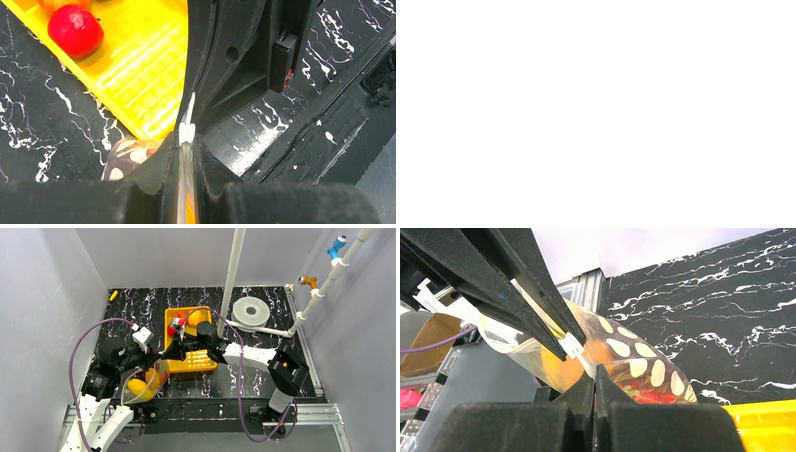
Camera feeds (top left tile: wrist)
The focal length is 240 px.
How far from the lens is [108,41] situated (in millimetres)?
421

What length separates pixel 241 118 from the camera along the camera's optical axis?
1.394 feet

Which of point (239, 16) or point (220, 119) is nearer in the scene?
point (239, 16)

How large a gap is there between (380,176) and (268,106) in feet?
0.768

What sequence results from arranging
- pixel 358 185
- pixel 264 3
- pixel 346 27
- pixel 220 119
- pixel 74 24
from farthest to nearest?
pixel 346 27 → pixel 358 185 → pixel 74 24 → pixel 220 119 → pixel 264 3

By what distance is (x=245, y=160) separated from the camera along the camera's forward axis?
40.9cm

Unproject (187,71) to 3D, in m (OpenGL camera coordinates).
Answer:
(-0.007, 0.026, -0.156)

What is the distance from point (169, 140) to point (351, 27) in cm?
55.2

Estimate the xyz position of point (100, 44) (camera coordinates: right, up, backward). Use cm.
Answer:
(-16.0, 10.9, -38.2)

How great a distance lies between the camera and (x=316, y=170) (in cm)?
42.1

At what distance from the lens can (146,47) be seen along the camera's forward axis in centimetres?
43.0

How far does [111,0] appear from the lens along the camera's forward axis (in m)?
0.441

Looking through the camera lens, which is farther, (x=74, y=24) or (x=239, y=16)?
(x=74, y=24)

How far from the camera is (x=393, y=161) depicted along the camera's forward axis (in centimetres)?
44.5

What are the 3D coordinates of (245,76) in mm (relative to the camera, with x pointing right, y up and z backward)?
(33, 25, -167)

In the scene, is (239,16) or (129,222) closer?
(129,222)

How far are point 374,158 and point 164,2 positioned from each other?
48.5cm

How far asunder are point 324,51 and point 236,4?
44.7 centimetres

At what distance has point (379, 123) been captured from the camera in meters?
0.462

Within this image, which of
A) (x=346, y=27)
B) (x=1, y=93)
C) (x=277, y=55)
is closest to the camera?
(x=277, y=55)

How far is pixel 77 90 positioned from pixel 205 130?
306 millimetres

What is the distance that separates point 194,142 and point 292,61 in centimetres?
8.9

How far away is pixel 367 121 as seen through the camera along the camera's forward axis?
0.460 metres
